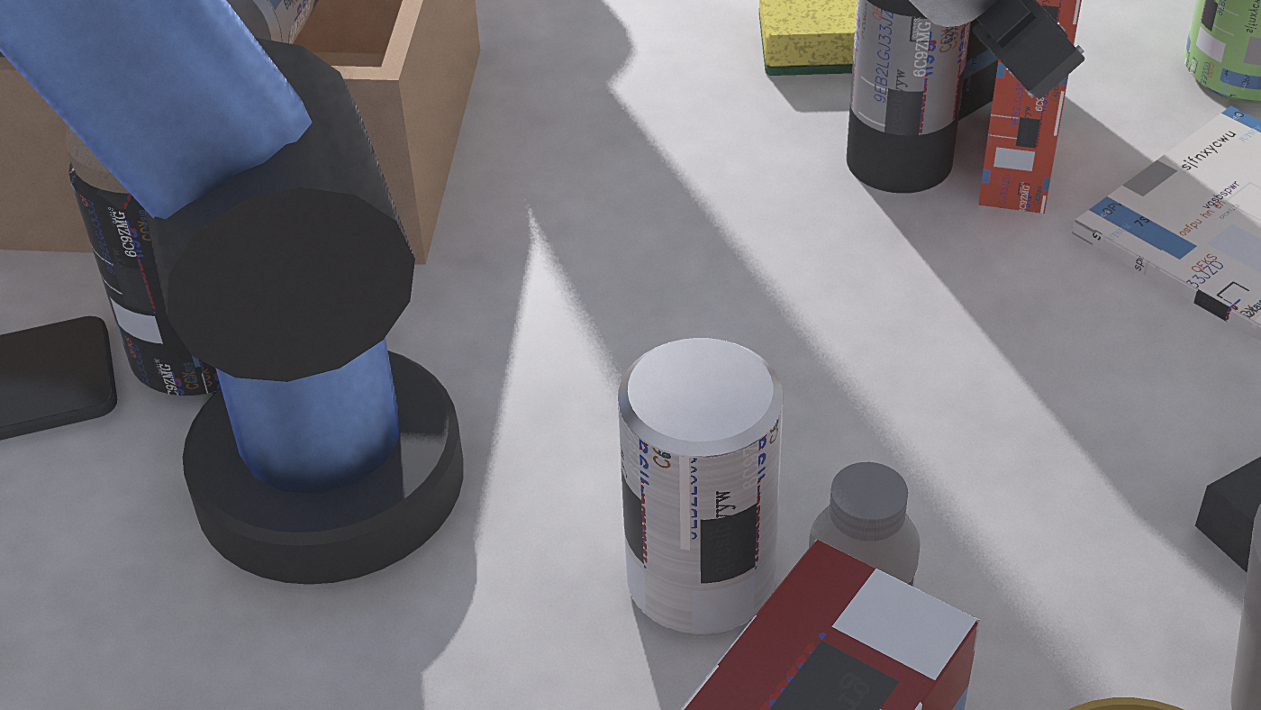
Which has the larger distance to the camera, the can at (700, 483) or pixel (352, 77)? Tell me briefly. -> Measured from the camera, the farther of the can at (700, 483) and pixel (352, 77) is pixel (352, 77).
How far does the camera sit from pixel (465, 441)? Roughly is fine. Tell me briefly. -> The z-distance from the camera to pixel (465, 441) is 33 inches.
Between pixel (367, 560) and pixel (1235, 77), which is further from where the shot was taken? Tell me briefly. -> Between pixel (1235, 77) and pixel (367, 560), the object deeper in the scene is pixel (1235, 77).
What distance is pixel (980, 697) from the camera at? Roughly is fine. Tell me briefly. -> Pixel (980, 697) appears at a camera distance of 29 inches.
